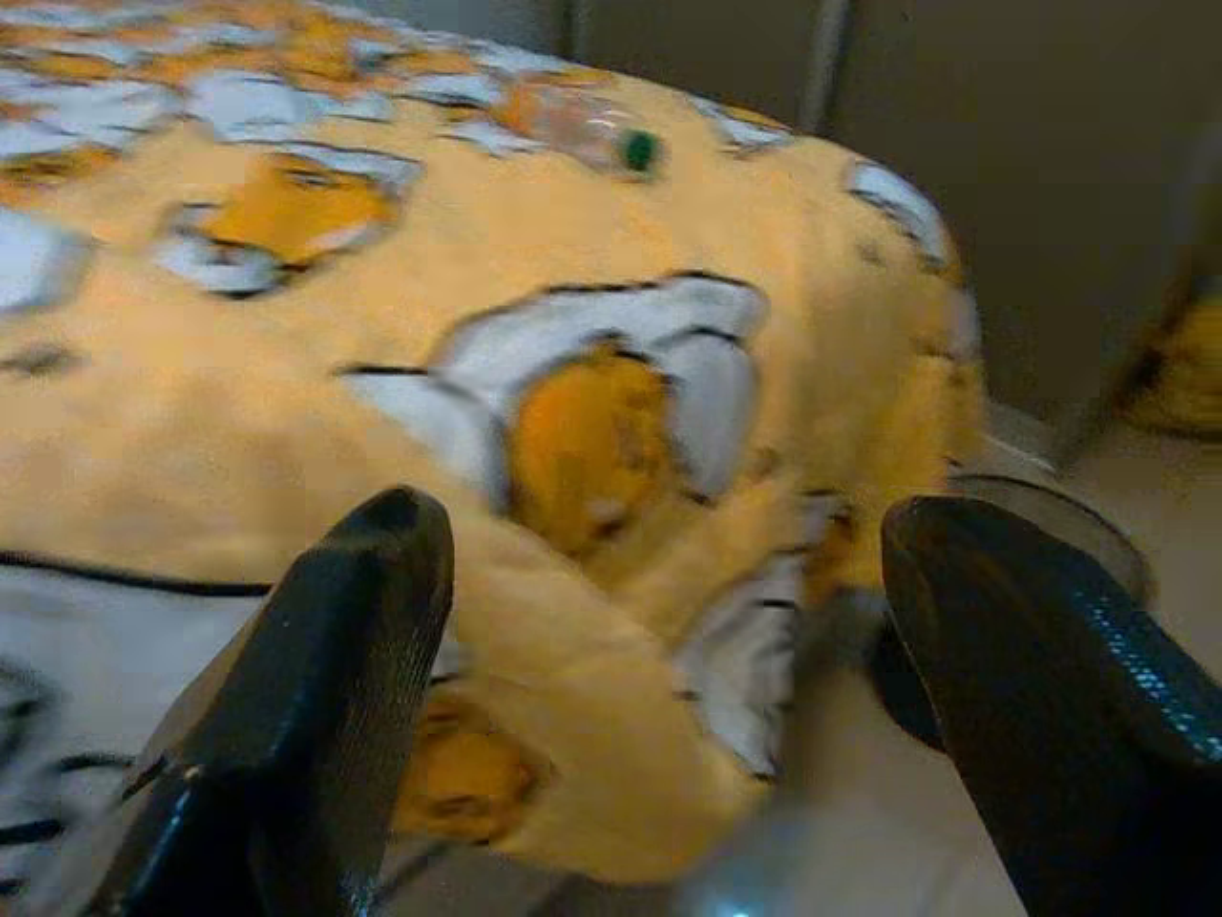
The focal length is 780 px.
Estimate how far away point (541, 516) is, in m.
0.42
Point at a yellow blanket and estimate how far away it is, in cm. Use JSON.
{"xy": [298, 285], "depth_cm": 41.6}
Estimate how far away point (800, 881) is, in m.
0.80
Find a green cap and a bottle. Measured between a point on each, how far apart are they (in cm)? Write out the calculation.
Green cap: pixel (642, 148), depth ≈ 57.5 cm
Bottle: pixel (583, 125), depth ≈ 60.7 cm
Difference in the image plane ≈ 5.4 cm
Depth difference = 60.7 - 57.5 = 3.2 cm
Straight-line distance = sqrt(difference in the image plane^2 + depth difference^2) = sqrt(5.4^2 + 3.2^2) = 6.3 cm
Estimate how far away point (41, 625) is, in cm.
28.0
